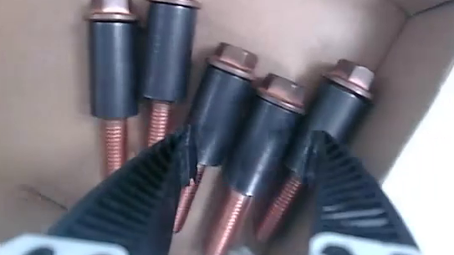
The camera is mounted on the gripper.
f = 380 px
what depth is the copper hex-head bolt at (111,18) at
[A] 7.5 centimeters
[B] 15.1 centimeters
[B] 15.1 centimeters
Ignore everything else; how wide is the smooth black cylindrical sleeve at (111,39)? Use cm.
1.8 centimeters
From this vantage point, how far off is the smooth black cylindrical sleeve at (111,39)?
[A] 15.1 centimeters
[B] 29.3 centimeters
[A] 15.1 centimeters
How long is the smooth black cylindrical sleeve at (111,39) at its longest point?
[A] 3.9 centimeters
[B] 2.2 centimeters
[A] 3.9 centimeters
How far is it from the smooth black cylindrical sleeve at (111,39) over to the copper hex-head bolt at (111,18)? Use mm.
8 millimeters
